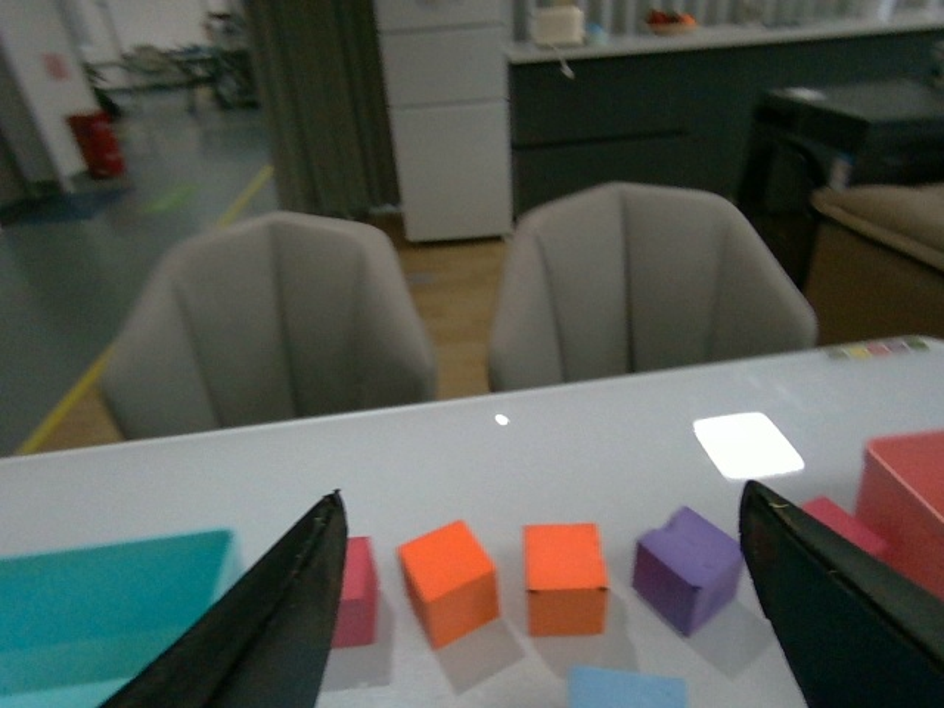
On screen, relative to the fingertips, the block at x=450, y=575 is lower.
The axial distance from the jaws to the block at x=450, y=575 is 0.22m.
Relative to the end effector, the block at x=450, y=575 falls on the left.
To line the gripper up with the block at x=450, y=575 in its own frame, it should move 0.02m left and 0.29m down.
